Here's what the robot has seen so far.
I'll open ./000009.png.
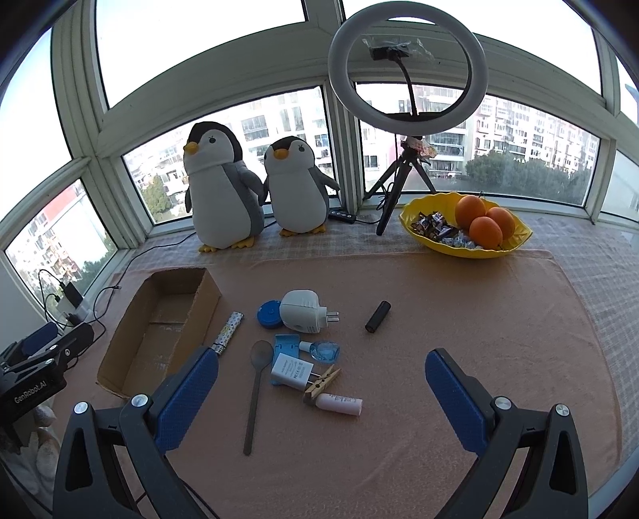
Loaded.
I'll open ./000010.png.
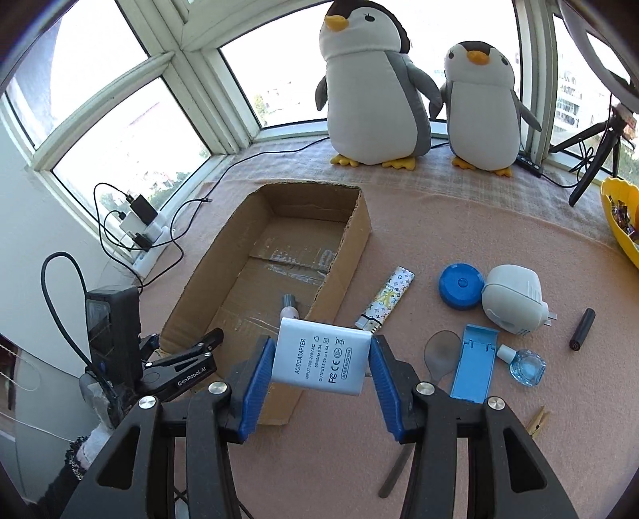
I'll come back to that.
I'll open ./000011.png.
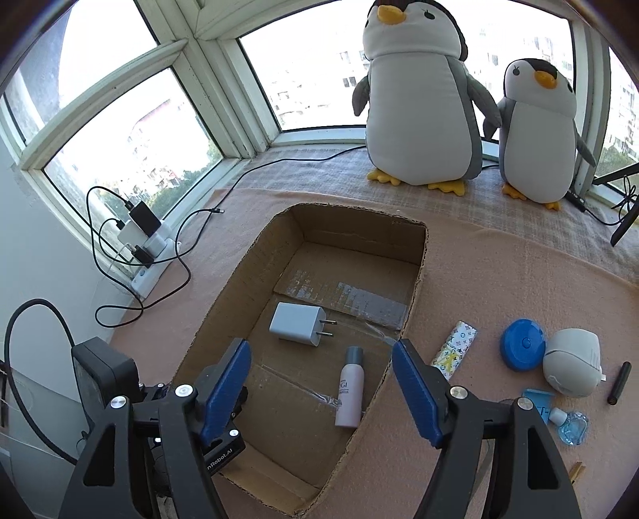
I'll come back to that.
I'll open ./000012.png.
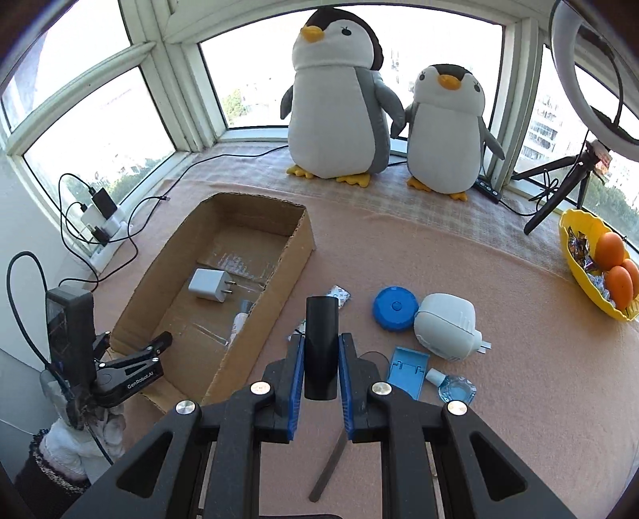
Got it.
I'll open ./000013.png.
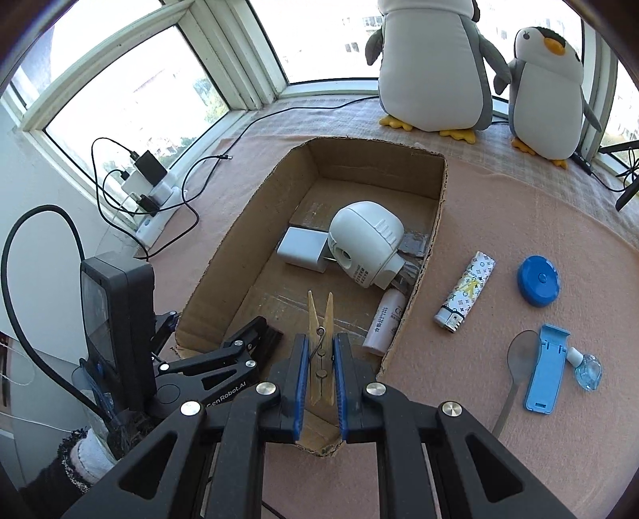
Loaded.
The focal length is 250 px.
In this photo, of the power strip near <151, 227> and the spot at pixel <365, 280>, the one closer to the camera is the spot at pixel <365, 280>.
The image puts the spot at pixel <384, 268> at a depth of 18 centimetres.
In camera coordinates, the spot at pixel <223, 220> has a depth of 33 centimetres.
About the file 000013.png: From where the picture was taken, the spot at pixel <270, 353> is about 21 centimetres away.
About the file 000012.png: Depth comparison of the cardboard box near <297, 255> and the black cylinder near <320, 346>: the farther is the cardboard box.
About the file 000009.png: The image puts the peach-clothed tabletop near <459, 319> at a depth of 33 centimetres.
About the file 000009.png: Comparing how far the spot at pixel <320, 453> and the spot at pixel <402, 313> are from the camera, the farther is the spot at pixel <402, 313>.
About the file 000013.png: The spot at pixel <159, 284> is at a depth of 32 centimetres.
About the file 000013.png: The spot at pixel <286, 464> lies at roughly 17 centimetres from the camera.
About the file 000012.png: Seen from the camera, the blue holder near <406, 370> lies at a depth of 22 centimetres.
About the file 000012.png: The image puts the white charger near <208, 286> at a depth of 28 centimetres.
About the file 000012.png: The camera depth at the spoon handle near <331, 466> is 18 centimetres.
